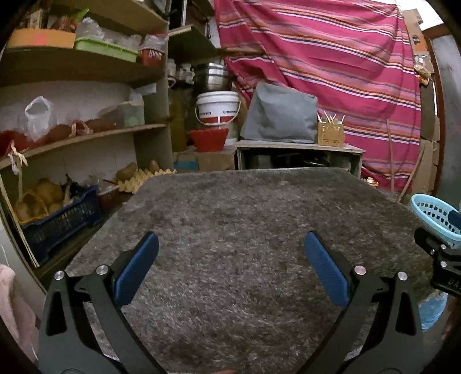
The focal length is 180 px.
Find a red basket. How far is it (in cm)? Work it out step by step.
Location: (210, 139)
Edge pixels: (193, 141), (225, 139)
Size in pixels = sqrt((225 - 193)^2 + (141 - 139)^2) = 32 px
True size ≈ 18.6 cm
Depth = focal length * true size / size in pixels = 180 * 18.6 / 32 = 104.6 cm
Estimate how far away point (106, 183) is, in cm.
61.0
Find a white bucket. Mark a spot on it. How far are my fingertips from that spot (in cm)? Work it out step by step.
Where the fingertips would meet: at (230, 229), depth ≈ 13.1 cm
White bucket: at (218, 107), depth ≈ 108.5 cm
Ahead = object depth - fingertip depth = 108.5 - 13.1 = 95.4 cm
Right of the fingertips ≈ -7.9 cm
Down from the fingertips ≈ -53.2 cm
Total distance = sqrt(ahead^2 + right^2 + down^2) = sqrt(95.4^2 + (-7.9)^2 + (-53.2)^2) = 109.5 cm
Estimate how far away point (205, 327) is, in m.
0.136
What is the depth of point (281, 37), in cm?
98.2
